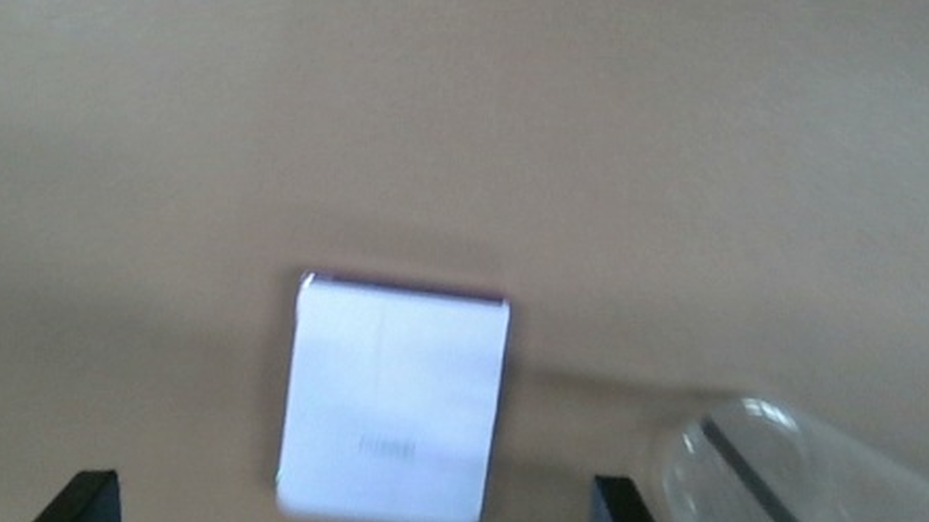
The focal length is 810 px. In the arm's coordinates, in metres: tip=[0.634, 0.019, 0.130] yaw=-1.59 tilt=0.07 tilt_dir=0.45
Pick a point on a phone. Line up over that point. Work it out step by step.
Phone: at (393, 401)
Going straight down, the gripper lands at: (393, 352)
Gap right in the image ≈ -0.001 m
Gap up in the image ≈ -0.018 m
Image right, in the arm's axes = (cos(yaw), sin(yaw)) = (cos(-1.59), sin(-1.59)) = (-0.019, -1.000)
Image up, in the arm's axes = (-sin(yaw), cos(yaw)) = (1.000, -0.019)
Move = gap right · image right + gap up · image up = -0.001 · (-0.019, -1.000) + (-0.018) · (1.000, -0.019) = (-0.018, 0.001) m
Goal = tip + move = (0.634, 0.019) + (-0.018, 0.001) = (0.616, 0.020) m
Distance to move = √((-0.018)² + 0.001²) = 0.018 m
Lined up before the move (within 0.02 m)? 0.018 < 0.02, so yes
